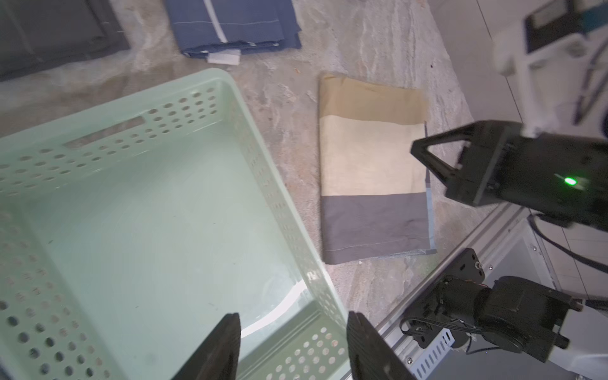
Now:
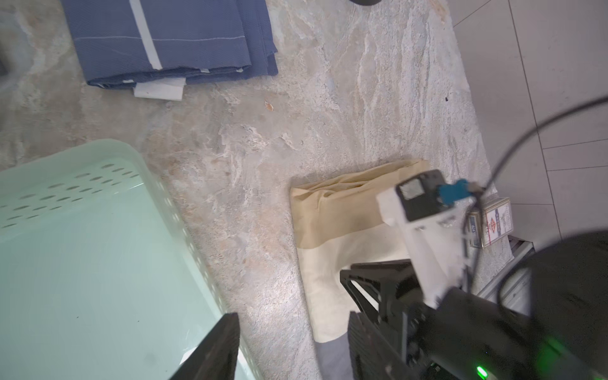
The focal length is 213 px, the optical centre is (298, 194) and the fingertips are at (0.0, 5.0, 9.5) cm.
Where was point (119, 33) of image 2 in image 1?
[199, 19]
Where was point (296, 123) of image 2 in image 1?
[316, 83]
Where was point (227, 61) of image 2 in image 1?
[267, 37]
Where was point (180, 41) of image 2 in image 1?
[237, 25]
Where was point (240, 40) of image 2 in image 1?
[276, 22]
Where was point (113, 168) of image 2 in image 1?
[210, 95]
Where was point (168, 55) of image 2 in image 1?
[230, 33]
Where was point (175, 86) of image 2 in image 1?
[234, 55]
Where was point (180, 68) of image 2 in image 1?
[238, 41]
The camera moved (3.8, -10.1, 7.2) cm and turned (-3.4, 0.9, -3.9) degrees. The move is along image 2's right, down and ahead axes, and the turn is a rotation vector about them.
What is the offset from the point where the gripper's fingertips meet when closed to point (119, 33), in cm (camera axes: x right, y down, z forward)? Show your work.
Match in image 1: (199, 19)
Lens distortion: small
Without the rotation = (199, 19) rotated by (3.4, -0.9, 3.9) degrees = (203, -12)
Shift in x = 203 - 119 = 84 px
Pixels from centre = 203 - 298 = -95 px
Depth = (focal length * move right - pixels from centre * move ahead) / shift = (213 * 3.8 - (-95) * 7.2) / 84 = (809.4 - (-684)) / 84 = 1493.4 / 84 = 17.8 cm
Right of the camera ≈ -15.0 cm
Down from the camera ≈ -12.7 cm
Offset = (right, down, depth) - fingertips = (-15.0, -12.7, 17.8) - (0.0, 5.0, 9.5) = (-15.0, -17.7, 8.3) cm
Between the fingers? no
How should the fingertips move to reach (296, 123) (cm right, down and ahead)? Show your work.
Match in image 1: (316, 83)
Lens distortion: small, but non-square pixels can throw off triangulation
Depth ≈ 25.1 cm
Right of the camera ≈ -0.3 cm
Down from the camera ≈ -7.9 cm
Offset = (right, down, depth) - fingertips = (-0.3, -7.9, 25.1) - (0.0, 5.0, 9.5) = (-0.3, -12.9, 15.6) cm
Between the fingers? no
